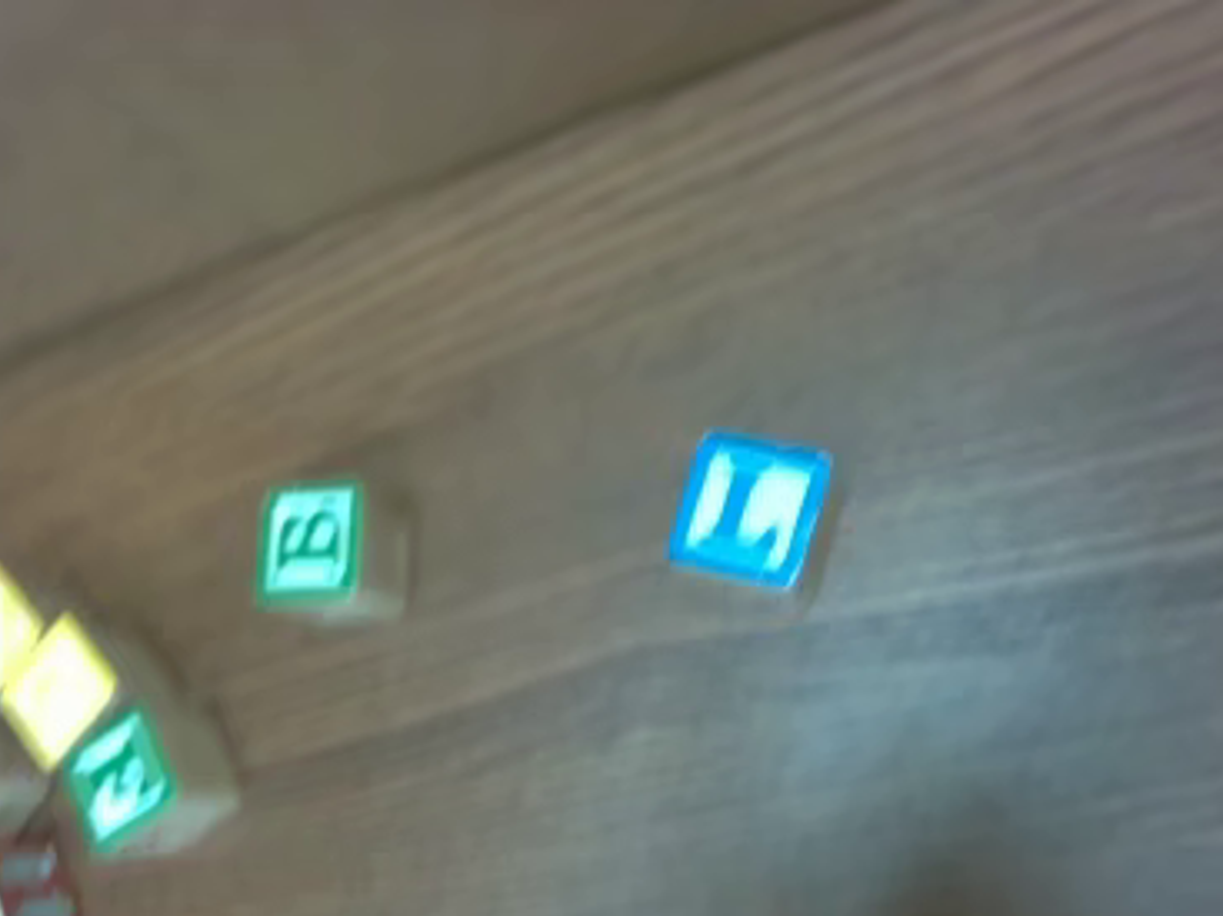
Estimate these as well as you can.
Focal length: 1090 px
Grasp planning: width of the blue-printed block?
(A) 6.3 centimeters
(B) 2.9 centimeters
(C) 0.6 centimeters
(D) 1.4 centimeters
(B)

